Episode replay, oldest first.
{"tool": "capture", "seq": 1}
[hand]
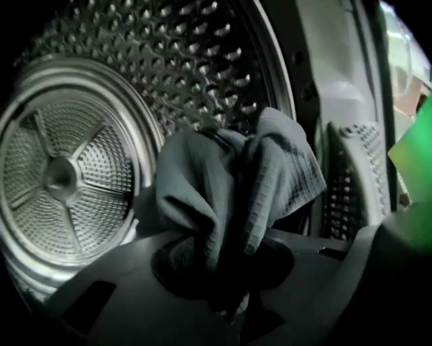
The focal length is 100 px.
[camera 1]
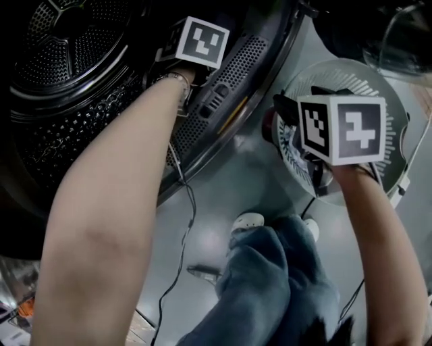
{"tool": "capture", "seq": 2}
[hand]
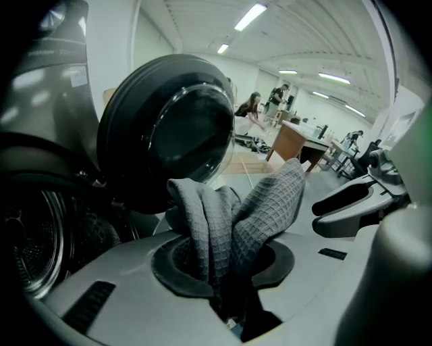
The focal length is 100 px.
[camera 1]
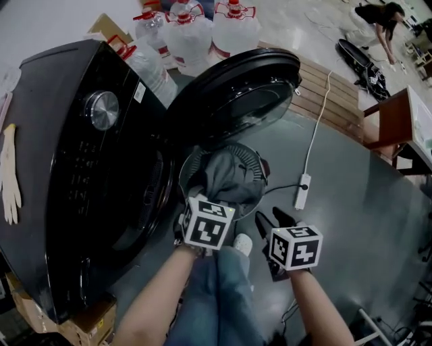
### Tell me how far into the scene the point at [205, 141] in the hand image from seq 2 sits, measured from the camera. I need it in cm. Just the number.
28.5

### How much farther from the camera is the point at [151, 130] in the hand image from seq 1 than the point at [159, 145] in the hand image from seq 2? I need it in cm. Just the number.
7.8

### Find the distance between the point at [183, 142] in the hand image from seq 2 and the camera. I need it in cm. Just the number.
21.6

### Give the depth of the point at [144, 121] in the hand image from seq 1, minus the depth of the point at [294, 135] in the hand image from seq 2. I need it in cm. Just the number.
-64.3

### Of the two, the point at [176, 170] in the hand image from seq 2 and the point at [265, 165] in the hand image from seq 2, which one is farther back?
point at [265, 165] in the hand image from seq 2

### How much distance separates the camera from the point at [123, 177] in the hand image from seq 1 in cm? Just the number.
21.2

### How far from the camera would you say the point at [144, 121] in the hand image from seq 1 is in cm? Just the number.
22.3

